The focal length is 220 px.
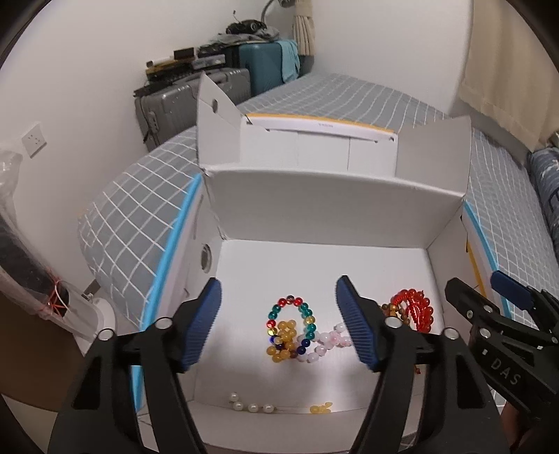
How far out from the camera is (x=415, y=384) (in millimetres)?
168

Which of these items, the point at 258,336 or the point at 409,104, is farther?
the point at 409,104

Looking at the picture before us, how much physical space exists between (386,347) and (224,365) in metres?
0.198

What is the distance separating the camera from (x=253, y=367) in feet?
0.648

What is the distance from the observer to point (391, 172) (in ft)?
1.363

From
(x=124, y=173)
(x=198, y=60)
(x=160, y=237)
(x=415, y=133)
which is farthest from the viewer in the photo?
(x=198, y=60)

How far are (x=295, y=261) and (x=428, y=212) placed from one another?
192mm

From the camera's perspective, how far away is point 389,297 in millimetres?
247

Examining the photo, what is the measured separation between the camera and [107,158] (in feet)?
2.051

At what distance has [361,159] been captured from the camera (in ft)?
1.356

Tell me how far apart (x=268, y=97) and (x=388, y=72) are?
27.61 inches

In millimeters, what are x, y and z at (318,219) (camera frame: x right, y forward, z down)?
(49, 259, -12)

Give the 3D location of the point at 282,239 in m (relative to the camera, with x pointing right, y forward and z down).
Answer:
(0.006, 0.294, 0.014)

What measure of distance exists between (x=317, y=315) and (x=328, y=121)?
0.367 meters

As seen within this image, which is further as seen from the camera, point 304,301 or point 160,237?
point 160,237

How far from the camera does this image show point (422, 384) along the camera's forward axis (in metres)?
0.166

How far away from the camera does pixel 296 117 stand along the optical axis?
15.67 inches

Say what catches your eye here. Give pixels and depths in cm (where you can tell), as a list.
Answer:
- white box (314, 206): 24.1 cm
- pale pink bracelet (327, 344)
- multicoloured bead bracelet (291, 320)
